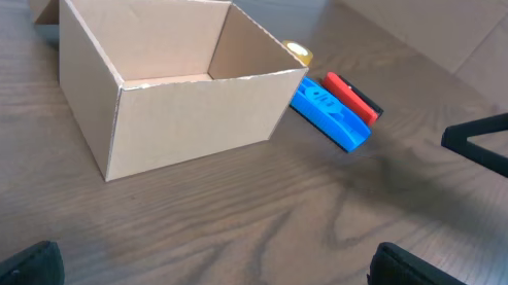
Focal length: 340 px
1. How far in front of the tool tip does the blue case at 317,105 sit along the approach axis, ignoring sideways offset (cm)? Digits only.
33.7
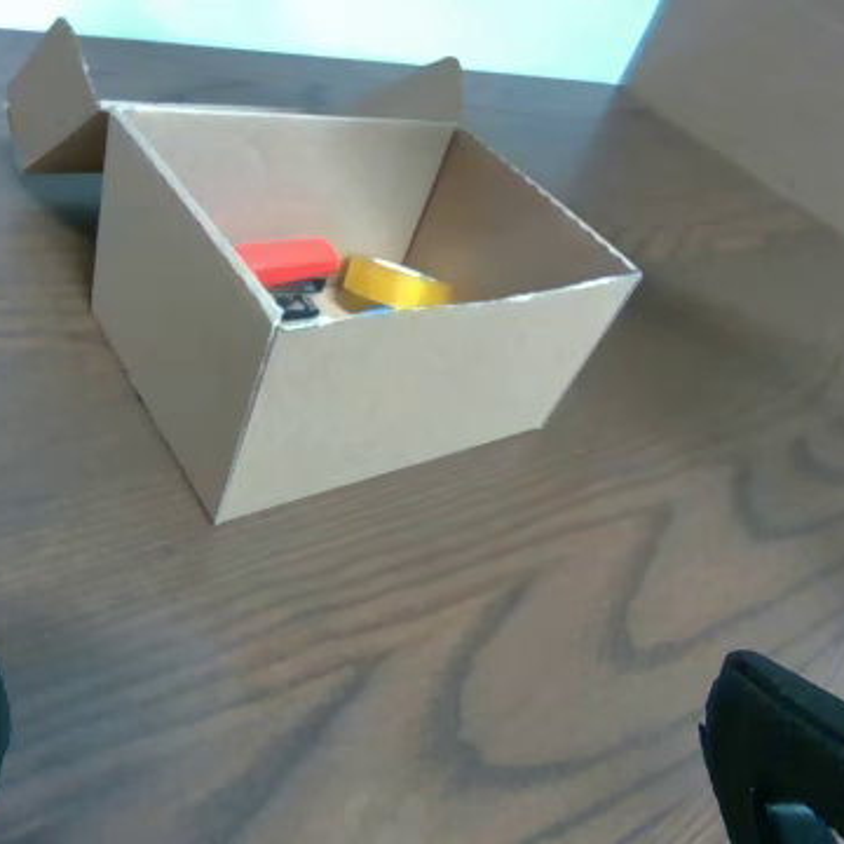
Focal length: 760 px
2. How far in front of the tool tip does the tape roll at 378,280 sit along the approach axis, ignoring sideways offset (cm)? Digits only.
31.9
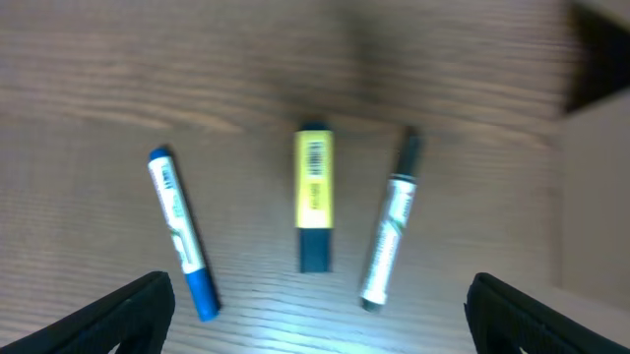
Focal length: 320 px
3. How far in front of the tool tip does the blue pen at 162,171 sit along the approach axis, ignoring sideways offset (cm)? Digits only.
15.6
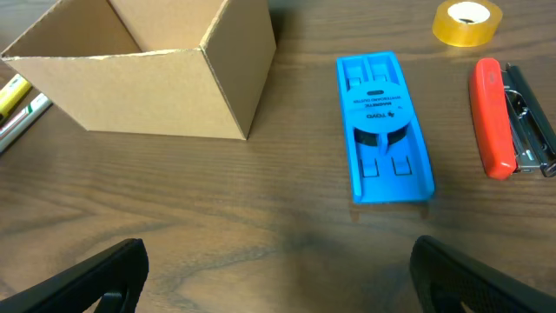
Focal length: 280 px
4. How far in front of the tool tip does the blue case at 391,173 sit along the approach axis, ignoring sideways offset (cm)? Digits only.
10.9
